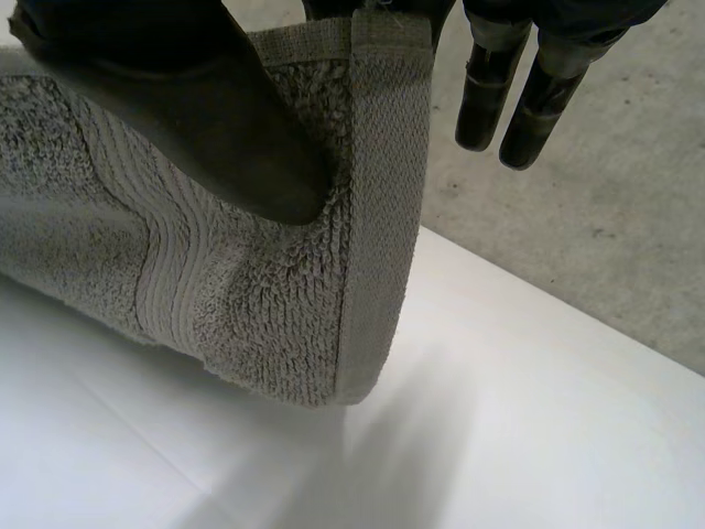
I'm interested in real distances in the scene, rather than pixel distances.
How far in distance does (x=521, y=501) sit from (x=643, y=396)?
253mm

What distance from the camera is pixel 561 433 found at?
0.38 m

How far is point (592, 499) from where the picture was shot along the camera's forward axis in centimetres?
33.2

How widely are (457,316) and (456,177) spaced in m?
0.25

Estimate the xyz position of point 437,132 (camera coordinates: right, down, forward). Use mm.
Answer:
(132, -190, 644)

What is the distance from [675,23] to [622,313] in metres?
0.36

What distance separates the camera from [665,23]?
19.60 inches

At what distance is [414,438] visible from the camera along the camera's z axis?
326 millimetres

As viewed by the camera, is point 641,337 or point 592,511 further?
point 641,337

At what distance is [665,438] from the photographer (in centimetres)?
42.0

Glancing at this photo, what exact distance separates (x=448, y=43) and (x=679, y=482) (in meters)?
0.57

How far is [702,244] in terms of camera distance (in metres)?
0.53

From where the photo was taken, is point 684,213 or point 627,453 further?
point 684,213

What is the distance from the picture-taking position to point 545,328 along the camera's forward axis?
1.701 feet

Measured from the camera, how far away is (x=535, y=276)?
62.5 cm

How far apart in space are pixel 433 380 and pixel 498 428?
65 mm

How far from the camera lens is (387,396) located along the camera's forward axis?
1.143 feet

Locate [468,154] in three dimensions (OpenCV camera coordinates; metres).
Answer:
(0.174, -0.154, 0.630)

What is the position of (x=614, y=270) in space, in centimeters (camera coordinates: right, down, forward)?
(35.7, 1.3, 57.9)

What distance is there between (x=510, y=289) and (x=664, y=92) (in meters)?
0.30
